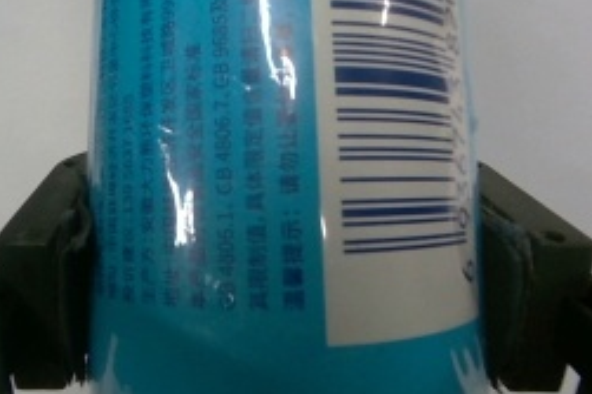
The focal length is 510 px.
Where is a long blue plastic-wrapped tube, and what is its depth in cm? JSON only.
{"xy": [284, 314], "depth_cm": 5.9}
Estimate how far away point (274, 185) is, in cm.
6.1
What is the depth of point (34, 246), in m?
0.067
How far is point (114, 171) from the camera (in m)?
0.070
